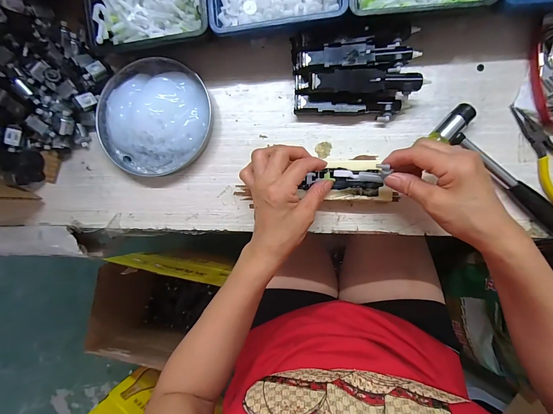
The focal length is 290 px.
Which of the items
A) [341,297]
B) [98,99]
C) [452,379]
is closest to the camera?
[452,379]

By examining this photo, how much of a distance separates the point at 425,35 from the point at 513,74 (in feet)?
0.357

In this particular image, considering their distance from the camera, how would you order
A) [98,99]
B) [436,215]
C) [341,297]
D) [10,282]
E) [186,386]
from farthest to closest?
1. [10,282]
2. [341,297]
3. [98,99]
4. [186,386]
5. [436,215]

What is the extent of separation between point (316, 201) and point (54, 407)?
1.452 metres

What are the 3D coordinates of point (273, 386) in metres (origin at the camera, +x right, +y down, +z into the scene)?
(-0.002, 0.151, 0.236)

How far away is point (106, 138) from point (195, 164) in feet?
0.394

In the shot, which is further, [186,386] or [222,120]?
[222,120]

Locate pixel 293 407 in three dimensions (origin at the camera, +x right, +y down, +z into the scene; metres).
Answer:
(0.014, 0.154, 0.216)

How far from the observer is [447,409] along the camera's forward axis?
8.36 inches

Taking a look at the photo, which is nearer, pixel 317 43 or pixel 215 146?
pixel 317 43

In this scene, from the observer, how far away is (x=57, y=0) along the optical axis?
393mm

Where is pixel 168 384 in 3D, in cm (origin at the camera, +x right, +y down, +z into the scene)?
(-11.5, 18.9, 30.4)

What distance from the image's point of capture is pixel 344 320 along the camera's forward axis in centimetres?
36.1

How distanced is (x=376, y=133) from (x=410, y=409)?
0.903 ft

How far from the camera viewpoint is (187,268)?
2.350 ft

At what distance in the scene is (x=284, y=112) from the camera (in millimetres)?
357

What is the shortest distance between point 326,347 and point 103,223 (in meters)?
0.316

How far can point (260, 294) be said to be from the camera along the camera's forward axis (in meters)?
0.307

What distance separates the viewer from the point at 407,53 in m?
0.307

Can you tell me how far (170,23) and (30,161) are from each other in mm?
258

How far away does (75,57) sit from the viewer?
379mm

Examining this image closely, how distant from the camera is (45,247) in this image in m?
0.398

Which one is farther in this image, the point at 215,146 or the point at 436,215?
the point at 215,146
